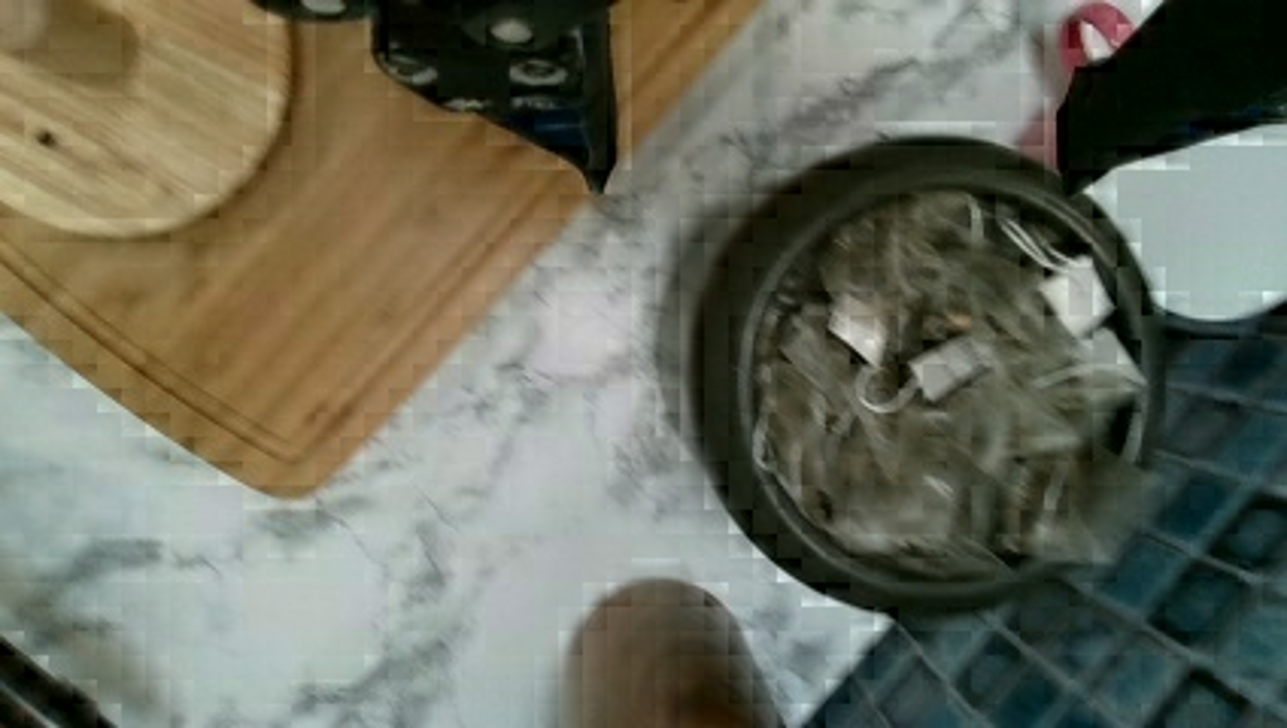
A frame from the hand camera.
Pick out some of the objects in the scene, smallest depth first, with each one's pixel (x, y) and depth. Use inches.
black round bowl: [814, 204]; 11.6 in
crumpled clear plastic: [1015, 462]; 11.8 in
blue dish rack: [1188, 626]; 12.8 in
round wooden board: [138, 119]; 14.3 in
wooden cutting board: [268, 335]; 15.8 in

